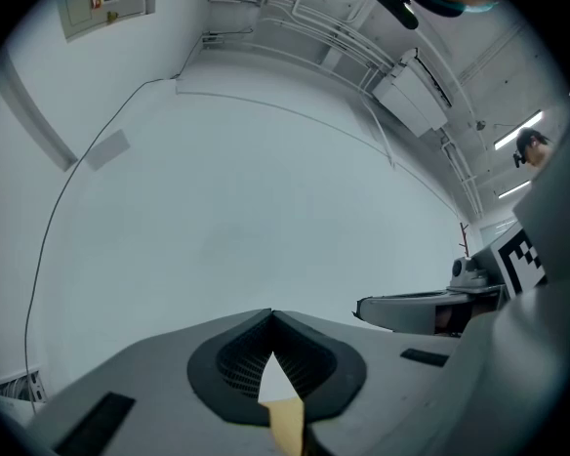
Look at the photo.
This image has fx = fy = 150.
When you look at this photo, can you tell me which of the two, the spot at 383,113 or the spot at 260,257, is positioned farther away from the camera that took it? -> the spot at 383,113
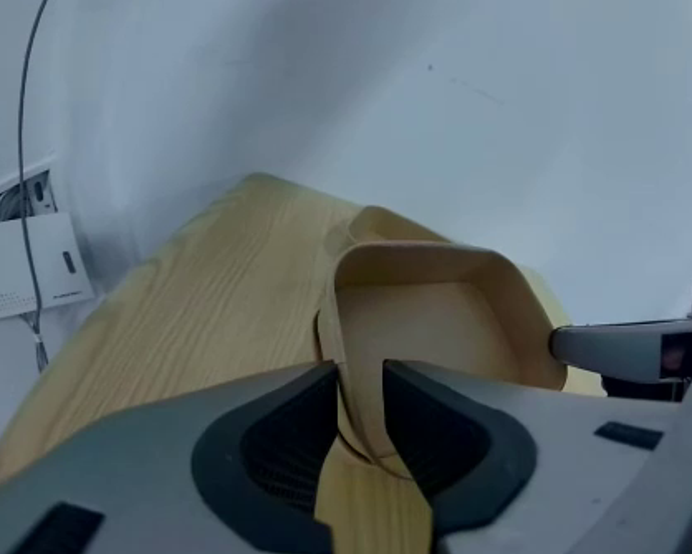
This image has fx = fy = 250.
When you look at this photo, can you tell me which of the two, the spot at 219,334 or the spot at 282,202, is positioned farther away from the camera that took it? -> the spot at 282,202
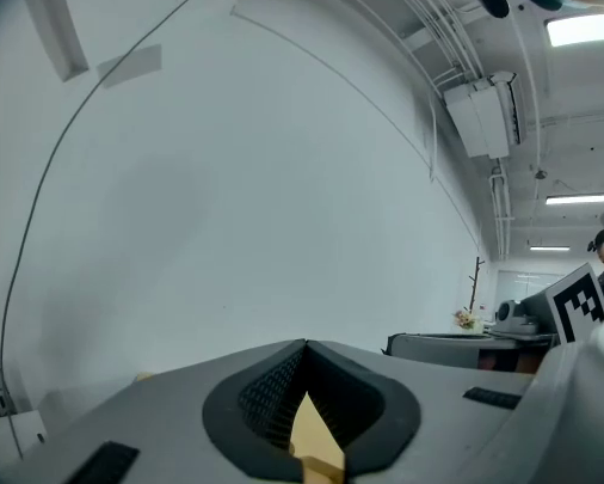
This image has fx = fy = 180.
When you look at this photo, can you tell me which of the two, the spot at 263,191 or the spot at 441,354, is positioned farther away from the camera that took it? -> the spot at 263,191
